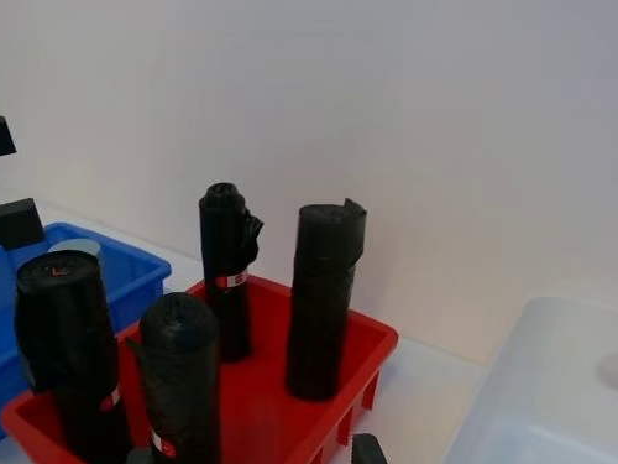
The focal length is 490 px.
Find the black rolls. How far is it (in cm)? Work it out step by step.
Pixel: (184, 410)
Opposite edges: (149, 422), (219, 419)
Size in the image = sqrt((219 - 149)^2 + (422 - 419)^2) = 70 px
Actual size: about 3.7 cm
Depth = focal length * actual size / size in the image = 490 * 3.7 / 70 = 25.9 cm
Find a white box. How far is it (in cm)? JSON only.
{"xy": [504, 396], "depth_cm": 37.8}
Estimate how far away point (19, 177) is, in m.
0.797
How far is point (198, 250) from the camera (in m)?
0.621
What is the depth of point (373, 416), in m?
0.406
